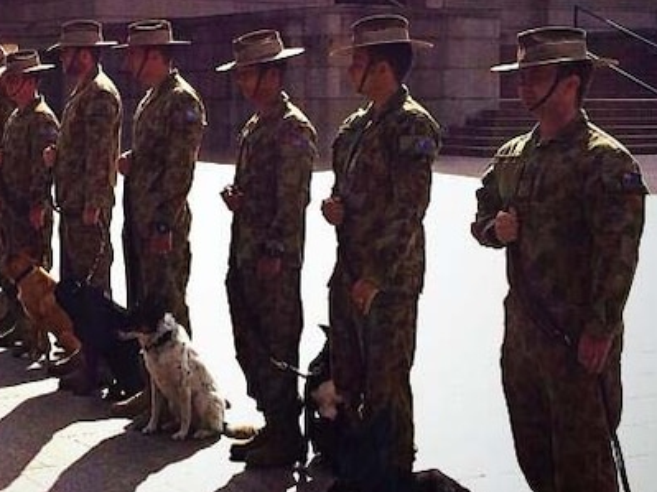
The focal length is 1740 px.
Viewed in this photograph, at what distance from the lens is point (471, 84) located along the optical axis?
2957 cm

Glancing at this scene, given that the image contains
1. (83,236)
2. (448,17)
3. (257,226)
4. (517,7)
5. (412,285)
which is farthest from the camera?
(517,7)

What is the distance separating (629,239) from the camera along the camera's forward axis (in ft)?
19.2

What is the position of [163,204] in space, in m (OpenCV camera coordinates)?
(-0.92, -0.23, 9.67)

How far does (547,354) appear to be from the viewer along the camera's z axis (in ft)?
19.9

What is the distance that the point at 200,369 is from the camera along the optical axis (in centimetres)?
921

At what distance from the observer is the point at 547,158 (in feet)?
19.9

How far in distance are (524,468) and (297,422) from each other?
2.40m

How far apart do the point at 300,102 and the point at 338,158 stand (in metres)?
20.8

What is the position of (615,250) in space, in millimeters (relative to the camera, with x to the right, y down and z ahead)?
(955, 17, 5836)

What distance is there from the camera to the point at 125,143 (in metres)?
30.3

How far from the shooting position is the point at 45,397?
10.2 metres

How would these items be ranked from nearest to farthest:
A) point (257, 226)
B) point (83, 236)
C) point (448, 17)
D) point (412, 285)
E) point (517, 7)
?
point (412, 285) → point (257, 226) → point (83, 236) → point (448, 17) → point (517, 7)

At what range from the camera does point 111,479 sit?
8167 mm

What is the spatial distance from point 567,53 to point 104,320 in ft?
15.2

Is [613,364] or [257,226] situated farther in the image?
[257,226]

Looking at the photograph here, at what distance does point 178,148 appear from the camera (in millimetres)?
9613

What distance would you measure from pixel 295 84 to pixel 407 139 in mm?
21208

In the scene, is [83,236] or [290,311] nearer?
[290,311]

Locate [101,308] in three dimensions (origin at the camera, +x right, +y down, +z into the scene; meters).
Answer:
(-1.33, 0.37, 10.11)

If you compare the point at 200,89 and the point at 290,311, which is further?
the point at 200,89

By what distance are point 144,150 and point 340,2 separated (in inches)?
1171

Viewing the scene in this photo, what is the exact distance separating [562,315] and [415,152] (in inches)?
52.1
